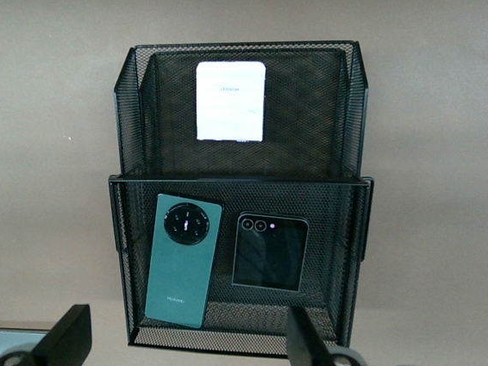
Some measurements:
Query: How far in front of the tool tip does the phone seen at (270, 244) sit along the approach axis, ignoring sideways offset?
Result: 18 centimeters
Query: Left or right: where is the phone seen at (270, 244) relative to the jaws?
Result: right
